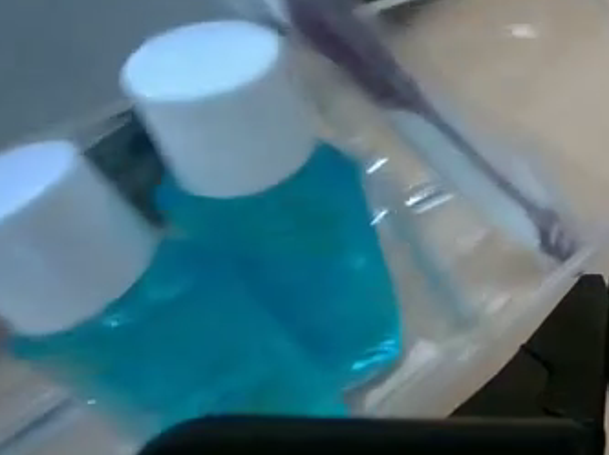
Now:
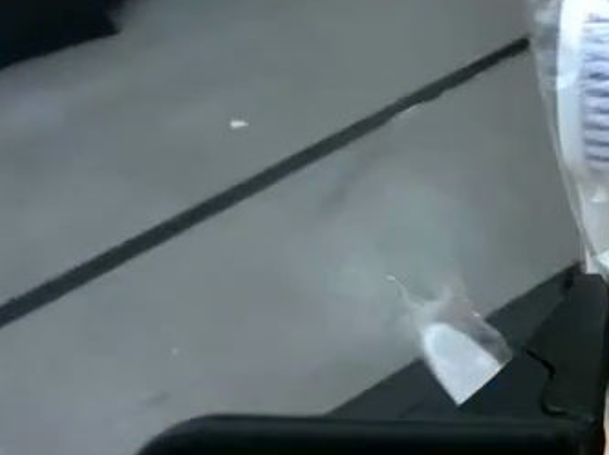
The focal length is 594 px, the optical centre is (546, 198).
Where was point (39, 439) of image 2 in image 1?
out of view
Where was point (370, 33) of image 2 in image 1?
out of view
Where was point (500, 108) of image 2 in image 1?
out of view
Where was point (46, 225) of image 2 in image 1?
out of view
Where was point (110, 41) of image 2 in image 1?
out of view
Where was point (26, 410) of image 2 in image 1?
out of view
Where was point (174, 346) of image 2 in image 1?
out of view
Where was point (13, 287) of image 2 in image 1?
out of view
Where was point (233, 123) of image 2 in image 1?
out of view
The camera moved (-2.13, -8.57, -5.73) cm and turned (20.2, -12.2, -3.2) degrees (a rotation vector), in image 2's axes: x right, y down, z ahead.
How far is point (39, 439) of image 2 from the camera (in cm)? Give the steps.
Same point in image 1: out of view, so can't triangulate
Estimated depth: about 112.6 cm
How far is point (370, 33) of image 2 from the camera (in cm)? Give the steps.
Same point in image 1: out of view, so can't triangulate
Estimated depth: about 211.9 cm
